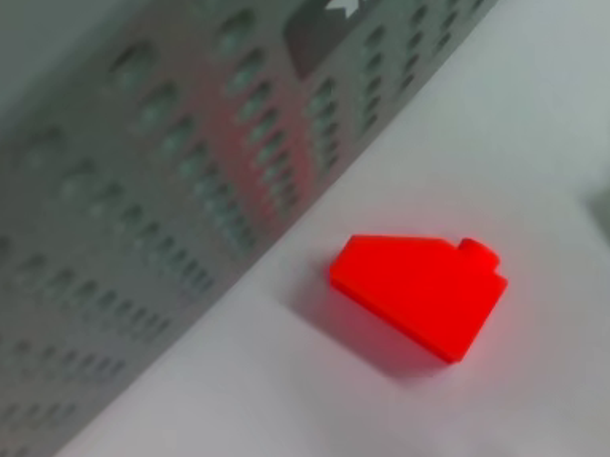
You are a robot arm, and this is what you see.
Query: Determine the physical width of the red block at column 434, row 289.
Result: 0.020 metres.
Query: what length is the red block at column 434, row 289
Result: 0.029 metres.
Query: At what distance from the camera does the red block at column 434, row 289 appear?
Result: 0.193 metres.
